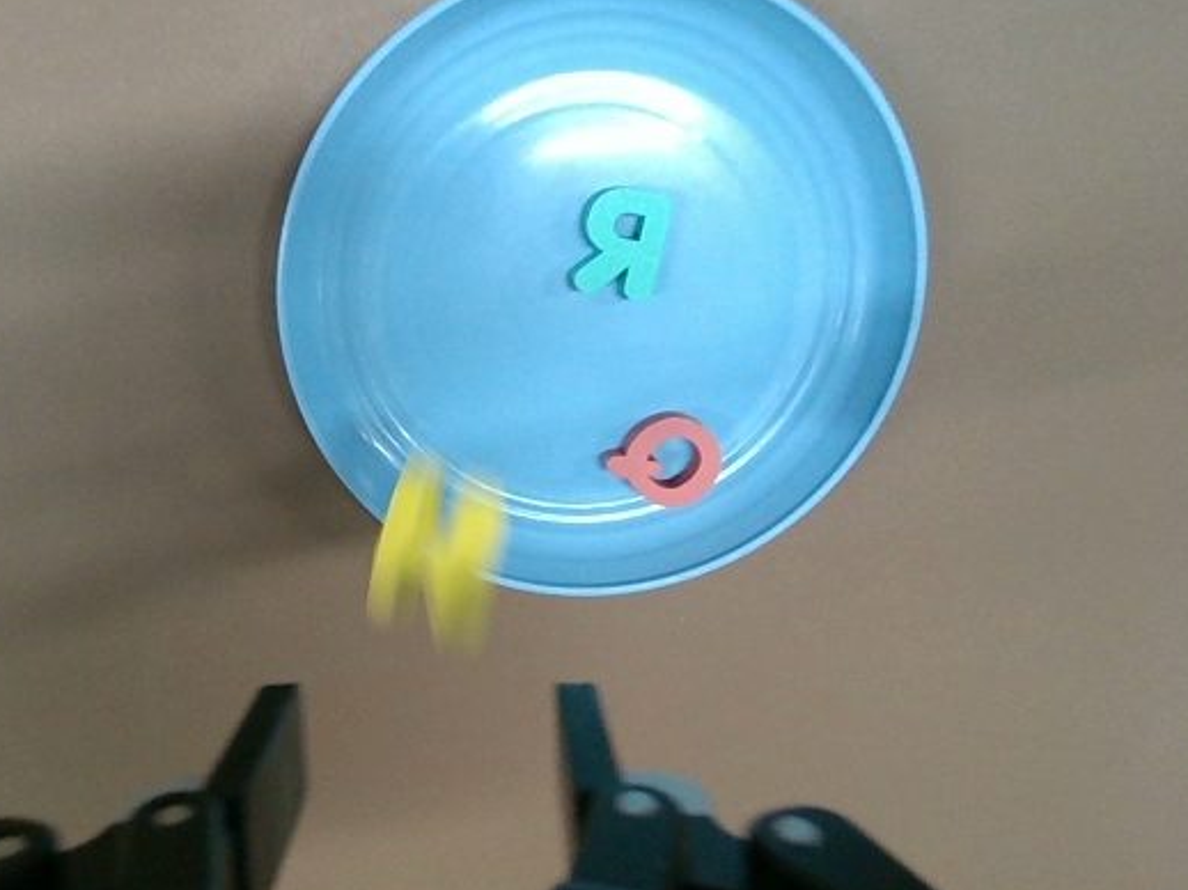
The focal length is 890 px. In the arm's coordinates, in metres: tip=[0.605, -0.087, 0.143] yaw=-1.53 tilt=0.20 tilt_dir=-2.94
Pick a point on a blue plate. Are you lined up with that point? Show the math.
Blue plate: at (576, 76)
Where the gripper would land: (435, 449)
Error right in the image ≈ 0.046 m
Error up in the image ≈ 0.117 m
Image right, in the arm's axes = (cos(yaw), sin(yaw)) = (cos(-1.53), sin(-1.53)) = (0.041, -0.999)
Image up, in the arm's axes = (-sin(yaw), cos(yaw)) = (0.999, 0.041)
Move = error right × image right + error up × image up = 0.046 × (0.041, -0.999) + 0.117 × (0.999, 0.041) = (0.119, -0.041) m
Target = tip + move = (0.605, -0.087) + (0.119, -0.041) = (0.724, -0.128) m
Distance to move = √(0.119² + (-0.041)²) = 0.126 m
Lined up (within 0.02 m)? 0.126 ≥ 0.02, so no
